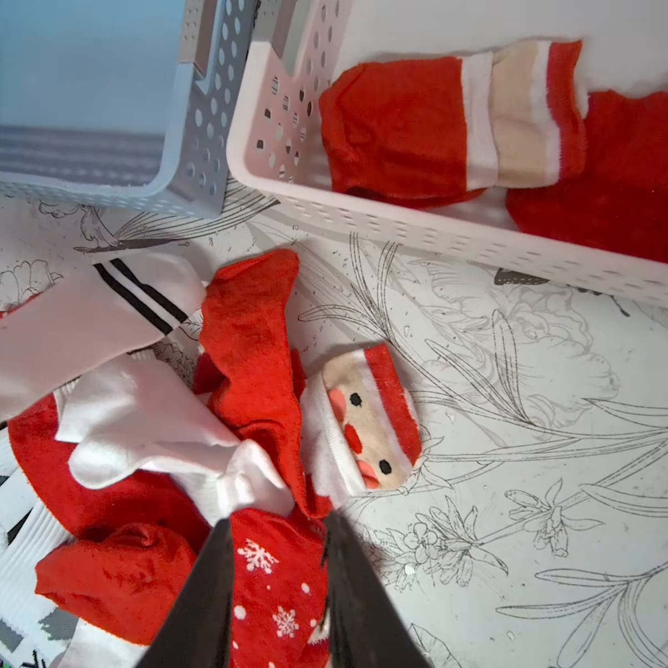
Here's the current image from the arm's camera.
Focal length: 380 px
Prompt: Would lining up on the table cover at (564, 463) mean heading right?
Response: Yes

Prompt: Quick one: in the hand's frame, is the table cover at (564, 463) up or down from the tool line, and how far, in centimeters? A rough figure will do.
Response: down: 7

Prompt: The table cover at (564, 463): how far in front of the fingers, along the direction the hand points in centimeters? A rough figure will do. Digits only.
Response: 9

